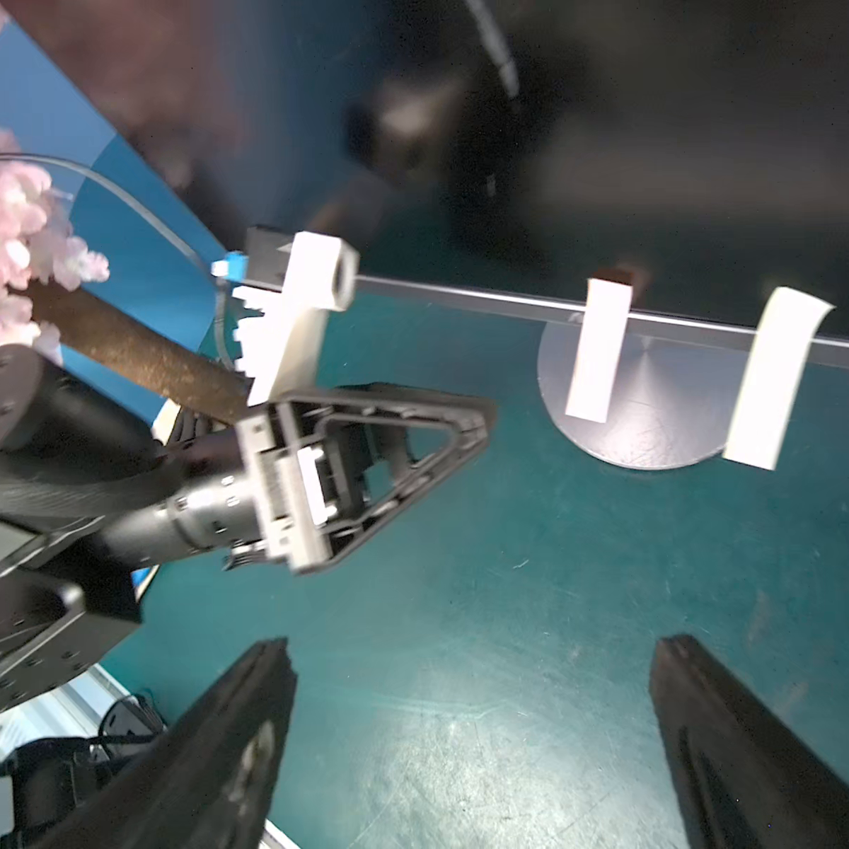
Question: From the camera, how far is the round brushed grey disc near <676, 384> (cm)? Just the number.
Answer: 41.3

Question: What left/right and up/down correction puts the sticky note near <794, 310> dead ahead of the jaws (cm)?
Answer: right by 13.7 / up by 3.2

Question: left or right for the round brushed grey disc near <676, 384>
Answer: right

Question: What is the depth gap between the gripper fingertips and the sticky note near <794, 310>, along the approach direction only (cm)? Just the number.
Answer: 13.1

